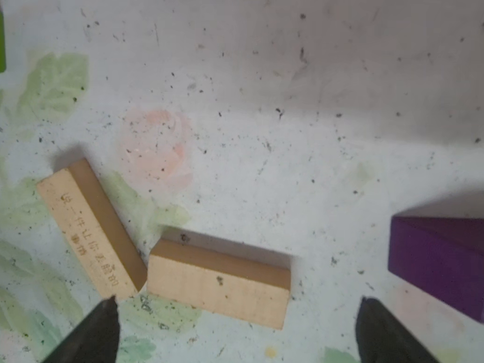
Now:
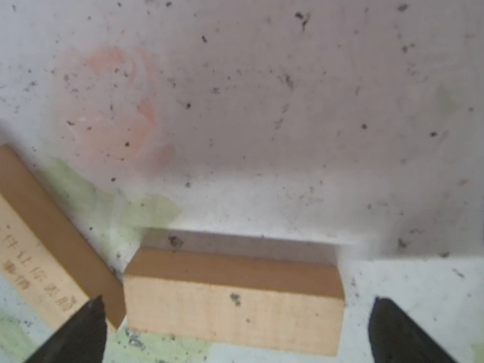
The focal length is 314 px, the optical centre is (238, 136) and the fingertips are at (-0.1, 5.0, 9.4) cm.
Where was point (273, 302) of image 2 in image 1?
[243, 285]
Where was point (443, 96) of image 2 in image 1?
[361, 169]
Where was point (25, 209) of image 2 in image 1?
[93, 202]
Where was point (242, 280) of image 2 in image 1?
[226, 269]
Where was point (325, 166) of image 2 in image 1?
[287, 202]
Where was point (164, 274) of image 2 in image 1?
[175, 257]
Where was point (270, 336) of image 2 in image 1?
[239, 309]
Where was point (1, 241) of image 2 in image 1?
[73, 221]
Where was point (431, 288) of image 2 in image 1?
[351, 294]
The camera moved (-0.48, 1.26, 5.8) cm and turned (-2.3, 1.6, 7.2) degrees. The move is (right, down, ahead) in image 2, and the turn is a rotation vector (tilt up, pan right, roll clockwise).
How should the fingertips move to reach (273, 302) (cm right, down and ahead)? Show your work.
In image 1: (243, 285)
Lens distortion: small, but non-square pixels can throw off triangulation
Depth by eye: about 10.4 cm
Right of the camera: about 1.1 cm
Down from the camera: about 5.1 cm
Offset = (right, down, depth) - fingertips = (1.1, 5.1, 10.4) - (-0.1, 5.0, 9.4) = (1.2, 0.1, 1.0) cm
Between the fingers? maybe
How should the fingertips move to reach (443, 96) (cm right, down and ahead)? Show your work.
In image 1: (361, 169)
Lens distortion: small
With the camera's turn undone = (361, 169) rotated by (2.3, -1.6, -7.2) degrees = (353, 141)
Shift in x = 353 - 443 = -90 px
Pixels from centre = 353 - 238 = 115 px
Depth = (focal length * move right - pixels from centre * move ahead) / shift = (314 * (-0.48) - 115 * 5.8) / (-90) = (-150.72 - 667) / (-90) = -817.72 / (-90) = 9.1 cm
Right of the camera = (x - centre x) * depth / focal length = (443 - 238) * 9.1 / 314 = 5.9 cm
Down from the camera = (y - centre y) * depth / focal length = (96 - 136) * 9.1 / 314 = -1.2 cm
Offset = (right, down, depth) - fingertips = (5.9, -1.2, 9.1) - (-0.1, 5.0, 9.4) = (6.0, -6.2, -0.3) cm
Between the fingers? no
